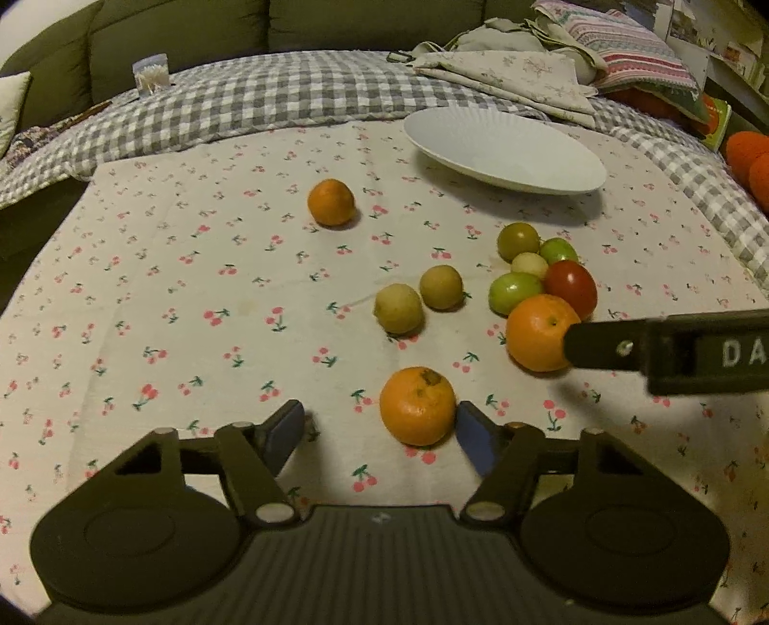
Would you mind estimating how wide the larger orange at (x=417, y=402) is (centimeters)?
Answer: 3.4
What's farther from the viewpoint: the cherry-print cloth or the larger orange at (x=417, y=402)?
Answer: cherry-print cloth
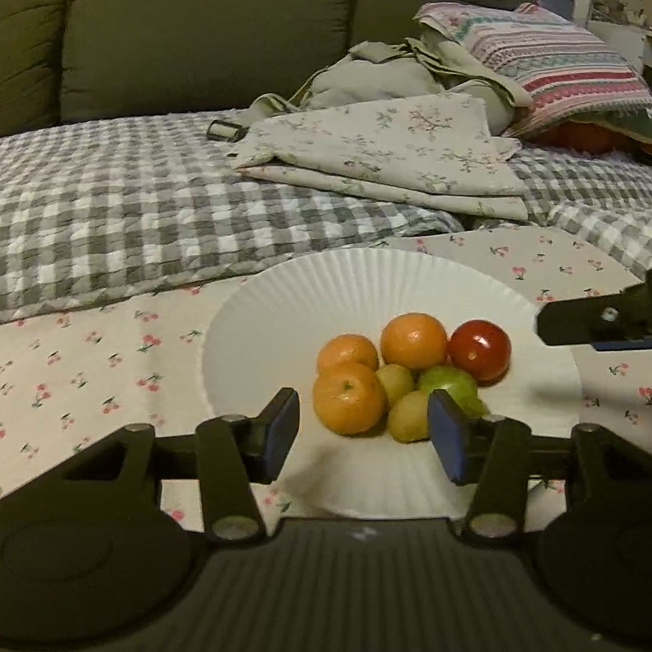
Would you mind estimating how wide the red fruit at (x=479, y=347) is (centimeters)?
Answer: 3.9
What's farther from the viewpoint: the red fruit at (x=479, y=347) or the grey checked blanket at (x=86, y=214)?
Answer: grey checked blanket
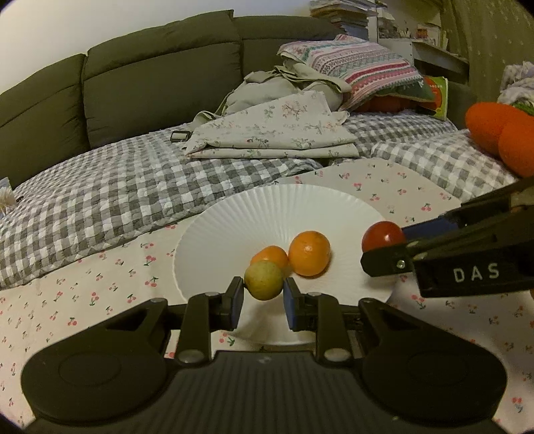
Would you mind estimating how wide the orange at (x=308, y=255) is (centimeters)?
Answer: 4.0
What's farther from the viewpoint: the striped pillow or the yellow-green round fruit?
Answer: striped pillow
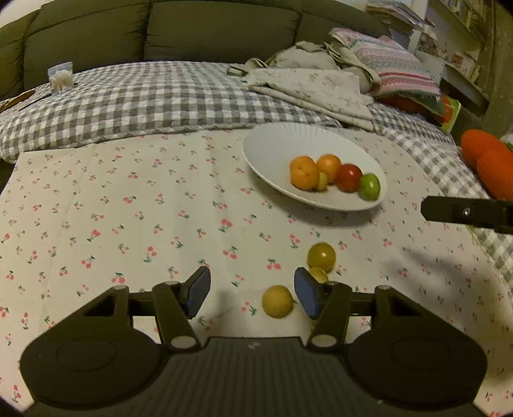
Would you mind estimating how wide the round yellow fruit at (x=276, y=299) is (centimeters)?
Answer: 2.6
What's farther from the viewpoint: the round yellow fruit at (x=276, y=299) or the cherry-print cloth?
Answer: cherry-print cloth
